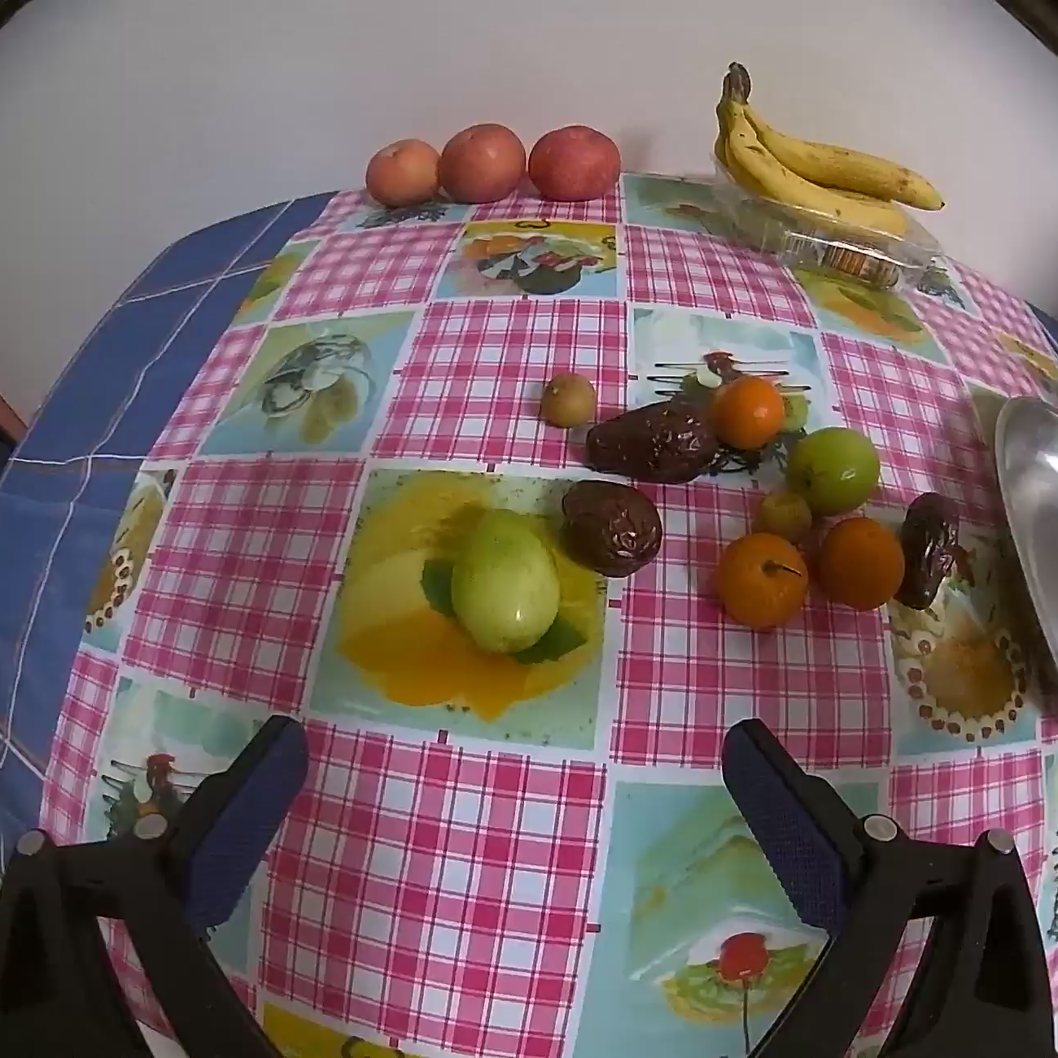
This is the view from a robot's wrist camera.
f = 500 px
Determine whether the wrinkled dark fruit near (614, 523) is wider than 0.02 m. Return a boolean.
True

What's the distance between the wrinkled dark fruit near (614, 523) and the orange near (758, 582) (meters)? Tell me briefly.
Straight-line distance, the wrinkled dark fruit near (614, 523) to the orange near (758, 582): 0.057 m.

What's the distance to the wrinkled dark fruit near (614, 523) from the camera position (meters)? Tell me briefly.
The wrinkled dark fruit near (614, 523) is at a depth of 0.175 m.

